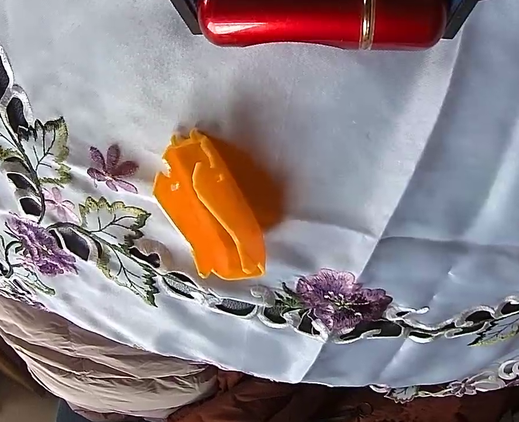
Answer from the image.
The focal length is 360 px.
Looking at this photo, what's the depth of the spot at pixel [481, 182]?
about 13.2 cm
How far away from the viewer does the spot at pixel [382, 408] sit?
about 45.6 cm
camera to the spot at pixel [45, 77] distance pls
about 13.6 cm
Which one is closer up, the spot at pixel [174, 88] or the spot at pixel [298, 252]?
the spot at pixel [174, 88]
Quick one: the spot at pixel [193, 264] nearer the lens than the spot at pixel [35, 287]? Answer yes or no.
yes
